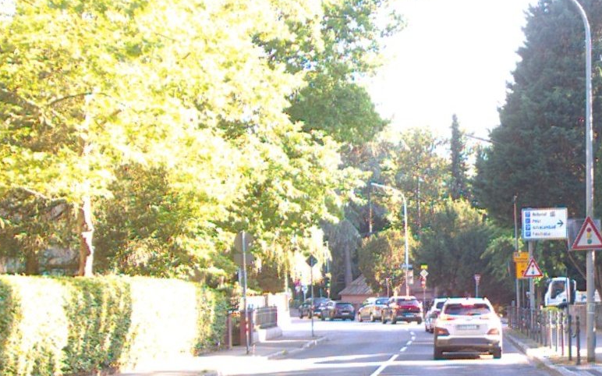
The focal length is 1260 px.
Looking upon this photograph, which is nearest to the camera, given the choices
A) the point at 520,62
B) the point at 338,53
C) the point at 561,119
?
the point at 338,53

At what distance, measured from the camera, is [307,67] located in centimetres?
5273

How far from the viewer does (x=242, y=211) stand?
47.8 meters

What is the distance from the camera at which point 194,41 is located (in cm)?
2491

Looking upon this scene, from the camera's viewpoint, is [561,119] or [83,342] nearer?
[83,342]

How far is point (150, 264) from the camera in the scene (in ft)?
128

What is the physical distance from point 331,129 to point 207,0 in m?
27.7

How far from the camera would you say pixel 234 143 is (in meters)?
46.5

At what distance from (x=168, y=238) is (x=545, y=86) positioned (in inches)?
923

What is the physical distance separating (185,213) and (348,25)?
574 inches

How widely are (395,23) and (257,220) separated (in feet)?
31.1

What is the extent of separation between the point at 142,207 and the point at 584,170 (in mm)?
25747

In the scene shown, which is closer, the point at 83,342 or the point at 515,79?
the point at 83,342

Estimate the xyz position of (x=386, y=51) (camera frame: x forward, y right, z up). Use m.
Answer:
(53.11, 3.59, 5.44)

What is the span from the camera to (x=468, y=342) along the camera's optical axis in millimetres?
32616

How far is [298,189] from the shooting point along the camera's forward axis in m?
50.5

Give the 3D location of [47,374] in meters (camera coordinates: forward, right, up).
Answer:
(23.66, -4.56, -3.24)

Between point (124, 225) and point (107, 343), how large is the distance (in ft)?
37.9

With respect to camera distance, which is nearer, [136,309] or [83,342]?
[83,342]

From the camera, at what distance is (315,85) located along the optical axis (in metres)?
53.8

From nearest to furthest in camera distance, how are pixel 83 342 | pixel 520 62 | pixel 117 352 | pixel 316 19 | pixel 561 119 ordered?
pixel 83 342 → pixel 117 352 → pixel 316 19 → pixel 561 119 → pixel 520 62

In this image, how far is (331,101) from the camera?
52123 mm

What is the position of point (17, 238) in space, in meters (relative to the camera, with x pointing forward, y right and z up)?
(36.67, -7.81, -1.39)
